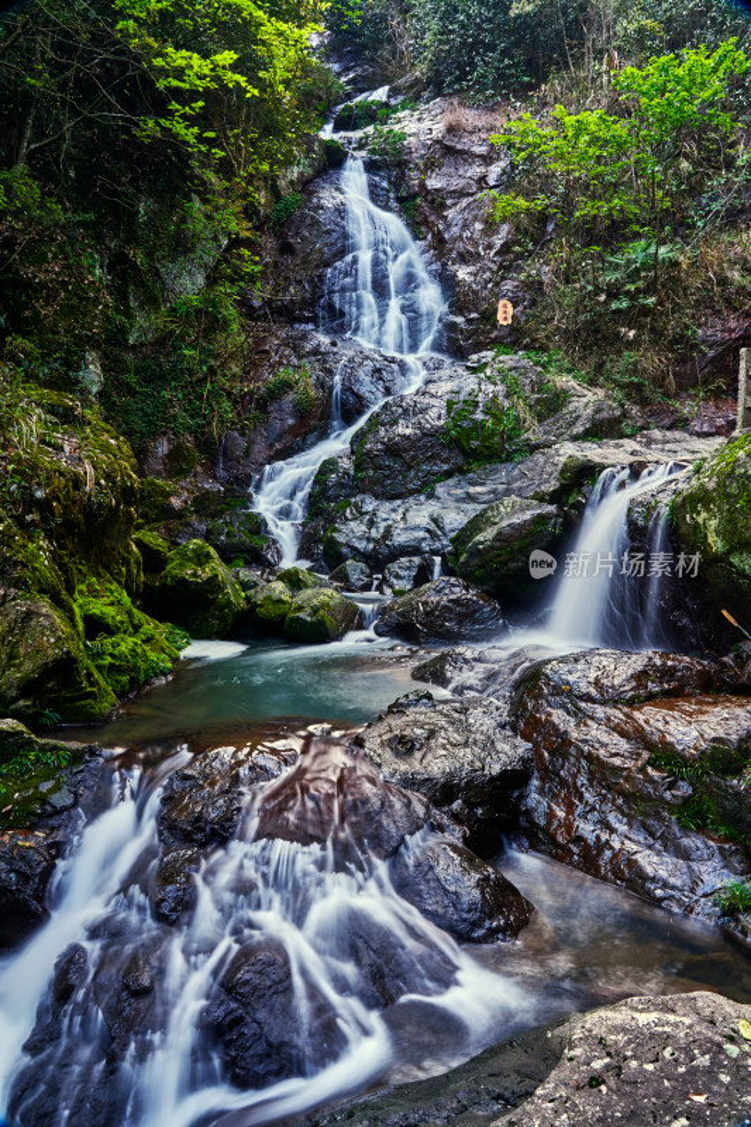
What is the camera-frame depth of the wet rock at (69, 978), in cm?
286.0
